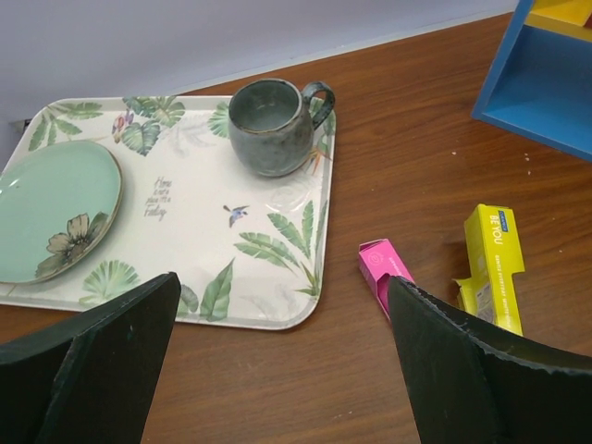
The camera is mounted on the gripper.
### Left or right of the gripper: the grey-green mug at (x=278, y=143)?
left

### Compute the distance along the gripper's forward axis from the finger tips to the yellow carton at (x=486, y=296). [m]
0.073

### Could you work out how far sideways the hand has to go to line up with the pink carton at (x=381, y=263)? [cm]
right 8.6

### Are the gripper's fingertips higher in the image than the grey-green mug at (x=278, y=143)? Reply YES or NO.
NO

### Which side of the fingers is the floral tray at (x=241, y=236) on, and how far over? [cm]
left 5.9

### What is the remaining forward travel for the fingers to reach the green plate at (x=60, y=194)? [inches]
10.1

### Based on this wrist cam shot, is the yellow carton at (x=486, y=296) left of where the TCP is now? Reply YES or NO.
NO

